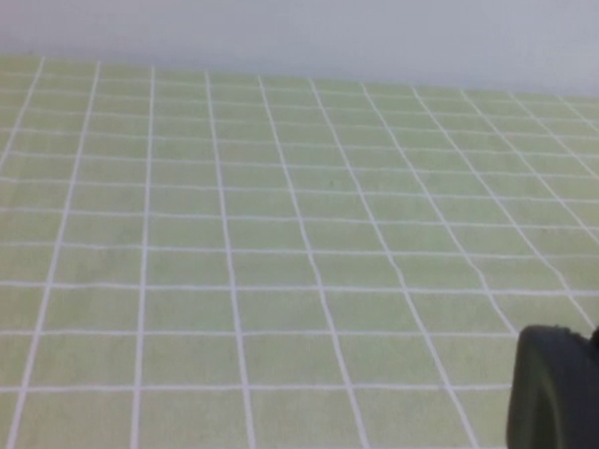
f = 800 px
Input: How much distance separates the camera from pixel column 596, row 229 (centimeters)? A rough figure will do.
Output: About 55 cm.
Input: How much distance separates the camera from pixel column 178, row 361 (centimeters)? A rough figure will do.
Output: I'd estimate 38 cm.
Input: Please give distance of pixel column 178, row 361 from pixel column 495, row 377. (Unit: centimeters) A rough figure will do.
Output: Looks like 15 cm.
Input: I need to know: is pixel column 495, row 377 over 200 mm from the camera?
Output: Yes
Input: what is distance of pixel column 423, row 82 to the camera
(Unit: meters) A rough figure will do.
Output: Somewhere near 0.76 m.
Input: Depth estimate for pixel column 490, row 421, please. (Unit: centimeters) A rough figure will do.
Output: Estimated at 37 cm.
